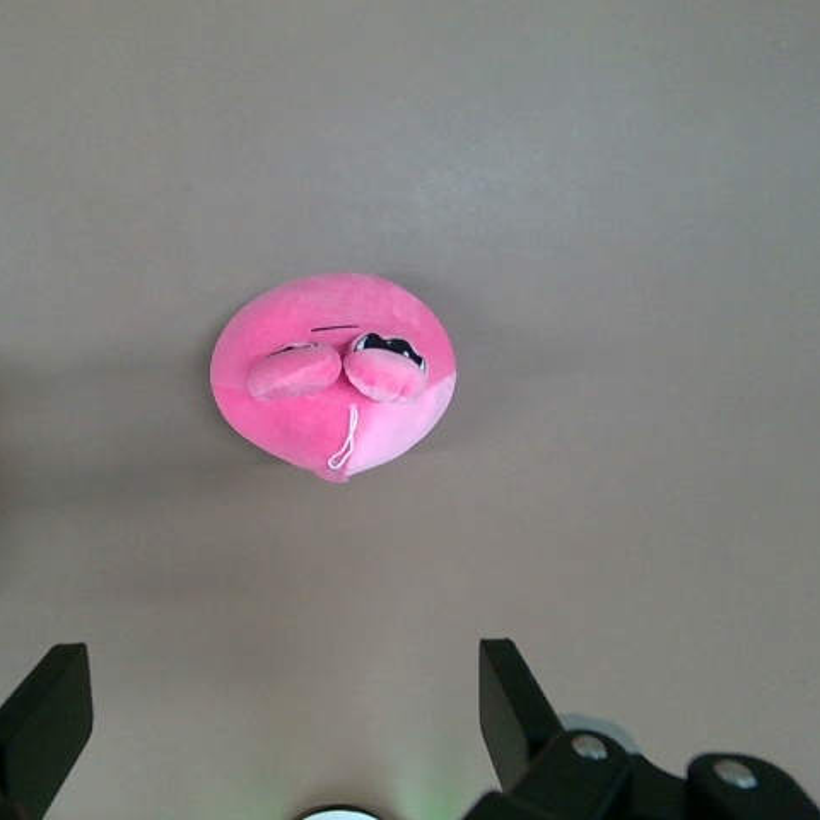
> wrist cam: the toy at (333, 371) above or below the jaws' center line, how far
(in cm) No need to be exact. Spell it out.
Six centimetres up.
> need to line the fingers up with the toy at (333, 371), which way, left or right?
Right.
> fingertips to the toy at (333, 371), forward component along the gripper's pointing direction only in cm? No need to be exact. Spell it out.
Twenty-six centimetres.
